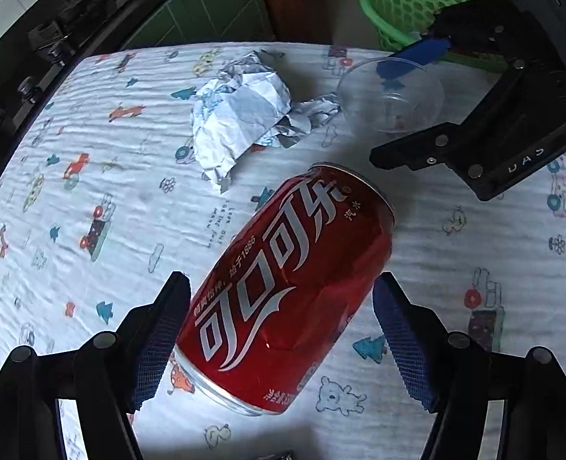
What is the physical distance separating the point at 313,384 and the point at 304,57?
264 millimetres

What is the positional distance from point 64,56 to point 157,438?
0.698 m

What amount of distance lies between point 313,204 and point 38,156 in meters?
0.383

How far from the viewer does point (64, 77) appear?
415mm

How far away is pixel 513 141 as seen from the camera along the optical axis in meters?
0.105

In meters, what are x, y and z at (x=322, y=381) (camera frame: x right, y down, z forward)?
(0.021, 0.083, 0.158)

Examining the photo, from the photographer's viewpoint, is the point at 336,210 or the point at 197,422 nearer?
the point at 336,210

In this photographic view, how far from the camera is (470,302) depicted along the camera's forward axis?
15.4 cm

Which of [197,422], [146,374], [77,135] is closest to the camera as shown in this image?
[146,374]

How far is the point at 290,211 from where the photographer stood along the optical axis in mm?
131

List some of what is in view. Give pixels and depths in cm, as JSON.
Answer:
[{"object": "patterned tablecloth", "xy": [101, 183], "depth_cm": 25.3}, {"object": "dented red cola can", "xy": [287, 290], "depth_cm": 11.6}]

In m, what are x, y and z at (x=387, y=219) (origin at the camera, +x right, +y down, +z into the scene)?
(0.048, -0.004, 0.139)

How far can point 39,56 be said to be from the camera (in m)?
0.544

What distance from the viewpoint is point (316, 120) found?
0.210 metres

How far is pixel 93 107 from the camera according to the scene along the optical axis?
0.313 m

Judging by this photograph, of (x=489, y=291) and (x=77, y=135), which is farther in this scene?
(x=77, y=135)

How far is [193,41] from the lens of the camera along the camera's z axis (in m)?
0.674

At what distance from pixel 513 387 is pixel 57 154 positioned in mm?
424
